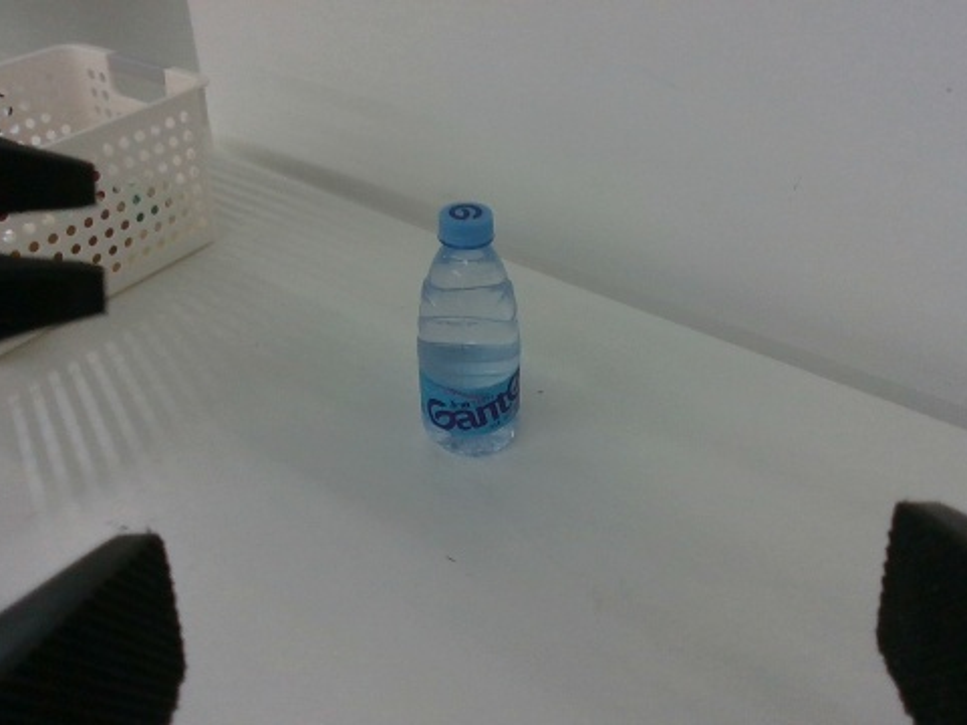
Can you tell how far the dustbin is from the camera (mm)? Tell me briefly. Relative to the camera, the dustbin sits at a depth of 689 mm.
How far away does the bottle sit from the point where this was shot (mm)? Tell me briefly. The bottle sits 549 mm from the camera.
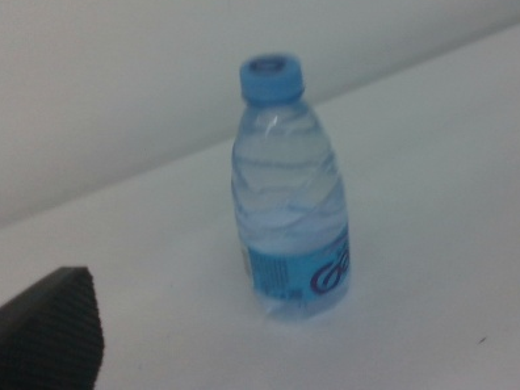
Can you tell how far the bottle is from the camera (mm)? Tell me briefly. Relative to the camera, the bottle sits at a depth of 318 mm.
